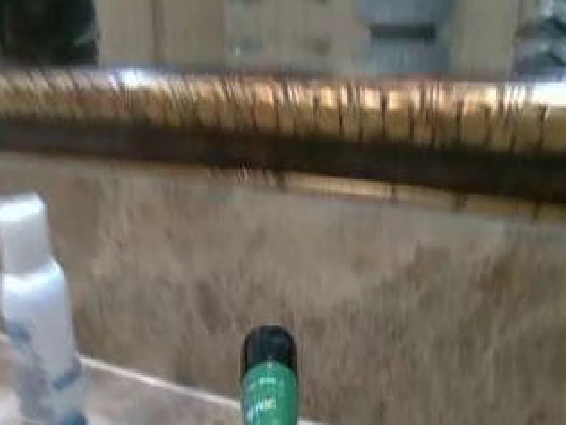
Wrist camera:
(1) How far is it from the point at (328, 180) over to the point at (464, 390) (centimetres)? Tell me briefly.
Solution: Roughly 13 cm in a straight line.
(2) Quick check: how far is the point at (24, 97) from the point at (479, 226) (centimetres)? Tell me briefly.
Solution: Roughly 32 cm in a straight line.
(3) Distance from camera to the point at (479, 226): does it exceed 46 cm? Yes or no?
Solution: No
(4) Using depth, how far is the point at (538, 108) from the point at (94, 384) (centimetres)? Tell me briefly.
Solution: About 34 cm.
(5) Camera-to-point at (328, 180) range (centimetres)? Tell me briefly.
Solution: I'd estimate 36 cm.
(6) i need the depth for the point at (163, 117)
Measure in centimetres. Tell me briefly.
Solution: I'd estimate 38 cm.
